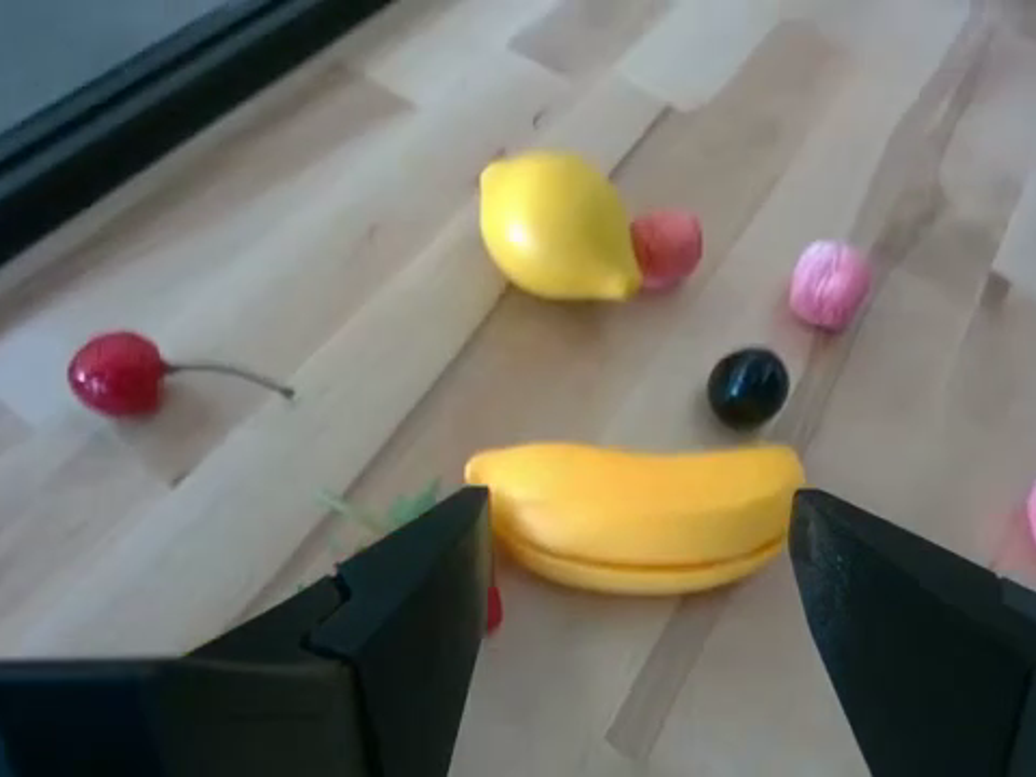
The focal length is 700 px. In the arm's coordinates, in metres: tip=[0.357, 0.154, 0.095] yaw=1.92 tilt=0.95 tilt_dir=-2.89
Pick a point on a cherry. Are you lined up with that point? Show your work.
Cherry: at (115, 370)
Going straight down, the gripper lands at: (577, 655)
Offset right in the image ≈ -0.127 m
Offset up in the image ≈ 0.063 m
Image right, in the arm's axes = (cos(yaw), sin(yaw)) = (cos(1.92), sin(1.92)) = (-0.342, 0.940)
Image up, in the arm's axes = (-sin(yaw), cos(yaw)) = (-0.940, -0.342)
Move = offset right × image right + offset up × image up = -0.127 × (-0.342, 0.940) + 0.063 × (-0.940, -0.342) = (-0.016, -0.141) m
Goal = tip + move = (0.357, 0.154) + (-0.016, -0.141) = (0.341, 0.013) m
Distance to move = √((-0.016)² + (-0.141)²) = 0.142 m
Lined up (within 0.02 m)? 0.142 ≥ 0.02, so no
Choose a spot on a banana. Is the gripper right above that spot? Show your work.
Banana: at (624, 521)
Going straight down, the gripper lands at: (577, 655)
Offset right in the image ≈ 0.008 m
Offset up in the image ≈ 0.024 m
Image right, in the arm's axes = (cos(yaw), sin(yaw)) = (cos(1.92), sin(1.92)) = (-0.342, 0.940)
Image up, in the arm's axes = (-sin(yaw), cos(yaw)) = (-0.940, -0.342)
Move = offset right × image right + offset up × image up = 0.008 × (-0.342, 0.940) + 0.024 × (-0.940, -0.342) = (-0.025, -0.001) m
Goal = tip + move = (0.357, 0.154) + (-0.025, -0.001) = (0.332, 0.153) m
Distance to move = √((-0.025)² + (-0.001)²) = 0.025 m
Lined up (within 0.02 m)? 0.025 ≥ 0.02, so no
